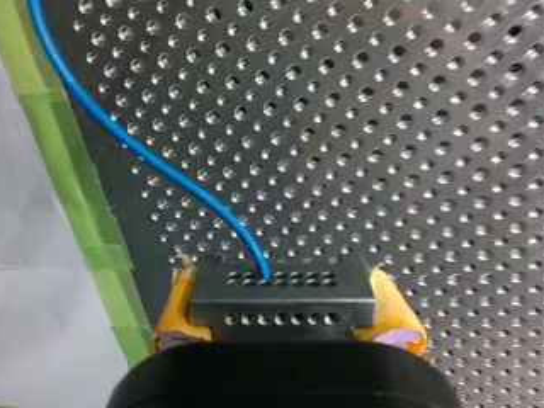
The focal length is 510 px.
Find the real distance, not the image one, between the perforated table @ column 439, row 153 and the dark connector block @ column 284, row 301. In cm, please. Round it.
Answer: 23 cm
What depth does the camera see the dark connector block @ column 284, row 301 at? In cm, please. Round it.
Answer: 11 cm
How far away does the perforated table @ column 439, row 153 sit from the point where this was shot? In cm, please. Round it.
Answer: 31 cm
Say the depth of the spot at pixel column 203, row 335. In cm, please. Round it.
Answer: 11 cm
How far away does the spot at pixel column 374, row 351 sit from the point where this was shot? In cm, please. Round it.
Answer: 8 cm
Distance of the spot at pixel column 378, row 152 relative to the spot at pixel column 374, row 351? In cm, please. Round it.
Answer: 26 cm
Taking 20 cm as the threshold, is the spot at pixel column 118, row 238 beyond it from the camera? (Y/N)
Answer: Y
